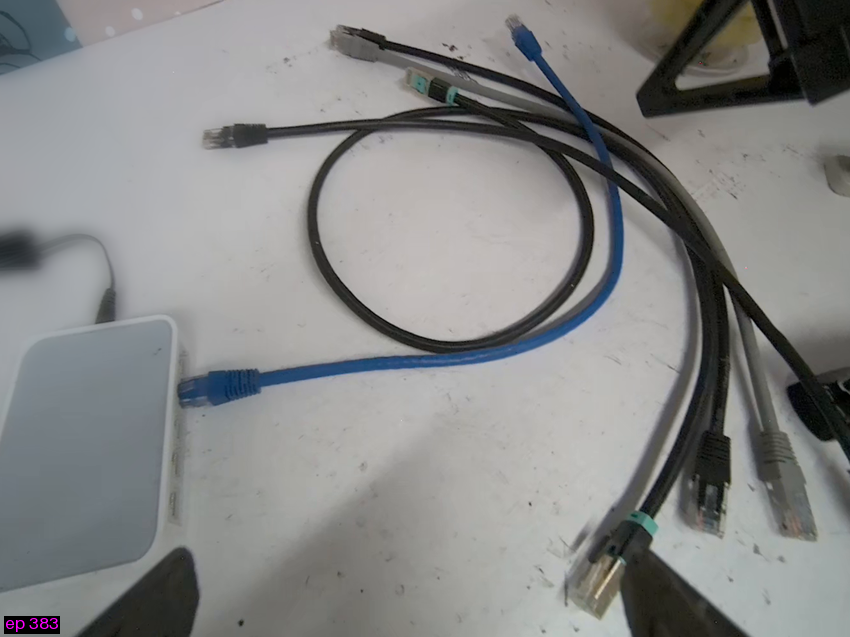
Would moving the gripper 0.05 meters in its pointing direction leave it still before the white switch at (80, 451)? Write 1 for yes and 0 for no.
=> 1
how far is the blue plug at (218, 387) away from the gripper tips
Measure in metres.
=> 0.136 meters.
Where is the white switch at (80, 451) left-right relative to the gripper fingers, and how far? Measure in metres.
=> Left by 0.130 meters.
